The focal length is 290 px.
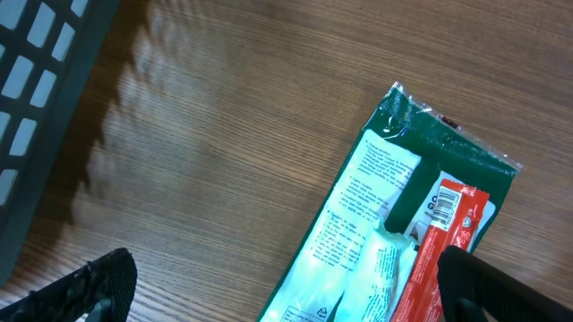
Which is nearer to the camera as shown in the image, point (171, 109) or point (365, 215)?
point (365, 215)

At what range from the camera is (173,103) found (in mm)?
258

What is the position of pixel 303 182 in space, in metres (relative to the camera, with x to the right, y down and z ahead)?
(0.012, 0.017, 0.253)

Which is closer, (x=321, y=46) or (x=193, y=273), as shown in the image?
(x=193, y=273)

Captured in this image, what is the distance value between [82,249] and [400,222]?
0.879 feet

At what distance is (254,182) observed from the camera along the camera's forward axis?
0.827ft

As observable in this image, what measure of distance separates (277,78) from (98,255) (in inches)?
8.51

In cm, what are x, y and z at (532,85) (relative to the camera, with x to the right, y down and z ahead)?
(22.5, -7.2, 26.6)

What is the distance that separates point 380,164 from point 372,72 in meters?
0.086

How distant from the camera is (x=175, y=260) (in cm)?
24.5

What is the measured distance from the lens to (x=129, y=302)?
0.089 m

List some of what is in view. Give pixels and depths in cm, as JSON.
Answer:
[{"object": "green packet", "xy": [393, 233], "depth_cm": 22.5}]

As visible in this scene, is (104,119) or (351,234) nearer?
(351,234)

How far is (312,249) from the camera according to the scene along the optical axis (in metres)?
0.229

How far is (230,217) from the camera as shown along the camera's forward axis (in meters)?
0.249

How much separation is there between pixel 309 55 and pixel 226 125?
0.099 metres

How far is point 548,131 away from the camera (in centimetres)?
26.2

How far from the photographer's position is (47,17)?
194 millimetres
